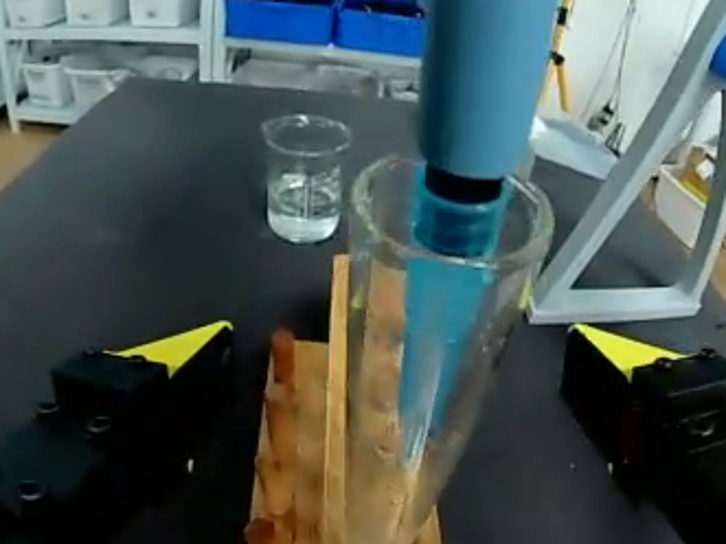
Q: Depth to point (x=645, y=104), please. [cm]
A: 223.8 cm
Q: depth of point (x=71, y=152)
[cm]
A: 41.6 cm
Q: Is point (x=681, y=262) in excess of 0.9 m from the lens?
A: No
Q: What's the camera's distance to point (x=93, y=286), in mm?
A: 295 mm
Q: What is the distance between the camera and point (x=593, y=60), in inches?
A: 81.2 in
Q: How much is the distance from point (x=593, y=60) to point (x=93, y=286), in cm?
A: 253.0 cm
